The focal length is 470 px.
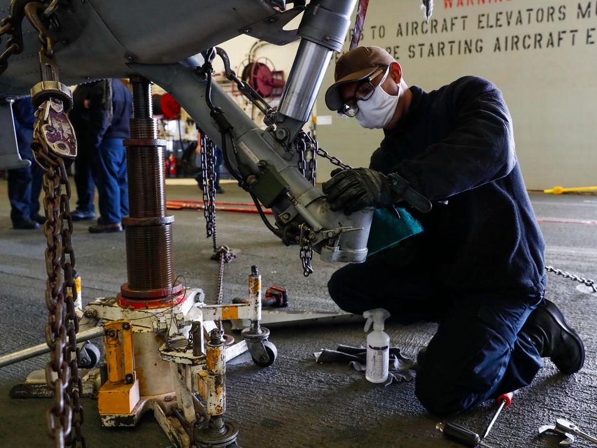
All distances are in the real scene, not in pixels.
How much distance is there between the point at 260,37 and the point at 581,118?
8189 mm

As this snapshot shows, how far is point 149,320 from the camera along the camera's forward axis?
1509 millimetres

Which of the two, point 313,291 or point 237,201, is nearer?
point 313,291

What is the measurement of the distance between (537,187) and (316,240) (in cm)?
825

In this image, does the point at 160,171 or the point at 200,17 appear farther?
the point at 160,171

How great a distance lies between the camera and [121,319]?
1523 millimetres

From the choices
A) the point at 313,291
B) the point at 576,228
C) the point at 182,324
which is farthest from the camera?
the point at 576,228

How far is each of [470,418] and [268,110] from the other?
122 cm

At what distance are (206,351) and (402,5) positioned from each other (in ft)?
29.3

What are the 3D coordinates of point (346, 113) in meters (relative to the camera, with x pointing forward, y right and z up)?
(1.80, 0.18, 0.42)

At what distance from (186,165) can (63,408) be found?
210cm

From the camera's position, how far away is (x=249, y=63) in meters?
10.1

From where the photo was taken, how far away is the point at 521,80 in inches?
320

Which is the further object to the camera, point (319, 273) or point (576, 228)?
point (576, 228)

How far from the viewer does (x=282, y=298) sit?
8.42ft

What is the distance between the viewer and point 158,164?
161 centimetres

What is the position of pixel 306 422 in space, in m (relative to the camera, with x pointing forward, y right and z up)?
(1.54, 0.03, -0.64)

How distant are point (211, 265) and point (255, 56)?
8.27 metres

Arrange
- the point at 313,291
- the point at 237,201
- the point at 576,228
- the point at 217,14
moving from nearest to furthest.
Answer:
the point at 217,14, the point at 313,291, the point at 576,228, the point at 237,201

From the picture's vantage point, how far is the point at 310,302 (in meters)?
2.74

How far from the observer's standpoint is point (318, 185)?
383 inches

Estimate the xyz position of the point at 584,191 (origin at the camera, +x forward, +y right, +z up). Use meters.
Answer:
(8.00, 4.85, 0.55)

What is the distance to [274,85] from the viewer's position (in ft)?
33.2
